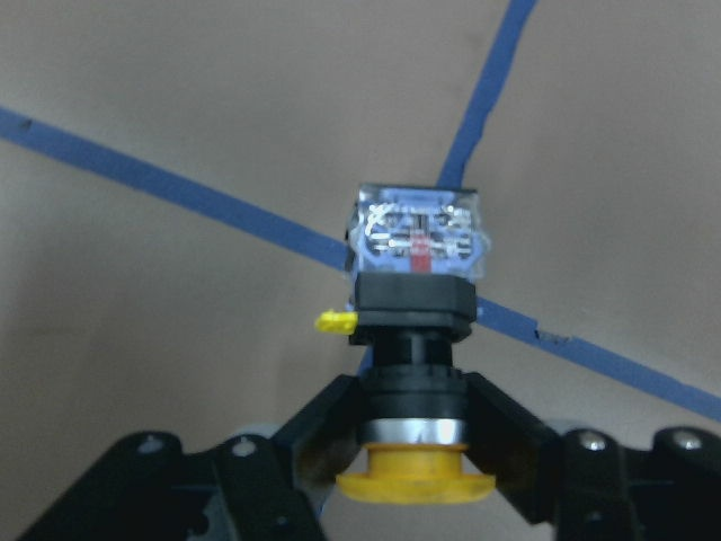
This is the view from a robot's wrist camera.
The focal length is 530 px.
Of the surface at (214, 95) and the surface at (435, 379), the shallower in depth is the surface at (435, 379).
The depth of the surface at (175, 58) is 17.0 cm.
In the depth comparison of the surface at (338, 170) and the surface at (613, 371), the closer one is the surface at (338, 170).
